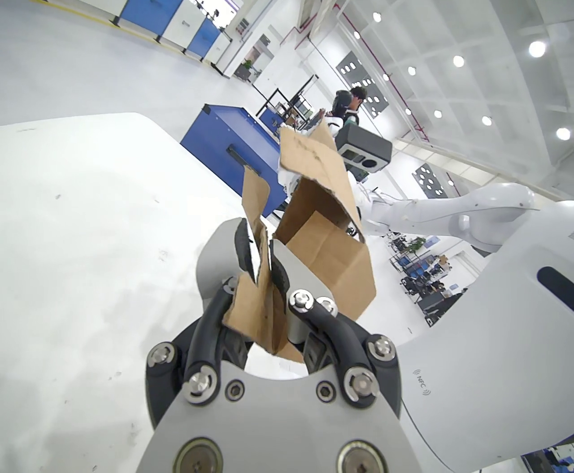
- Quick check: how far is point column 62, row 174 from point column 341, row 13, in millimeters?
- approx 7655 millimeters
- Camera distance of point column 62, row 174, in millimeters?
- The depth is 314 millimeters.
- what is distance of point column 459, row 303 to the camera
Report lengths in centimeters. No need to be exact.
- Around 35 centimeters.
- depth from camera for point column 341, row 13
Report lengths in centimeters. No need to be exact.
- Close to 503 centimeters.
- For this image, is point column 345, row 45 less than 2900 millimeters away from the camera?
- no
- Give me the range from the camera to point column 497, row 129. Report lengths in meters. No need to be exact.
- It's roughly 3.85 meters from the lens.
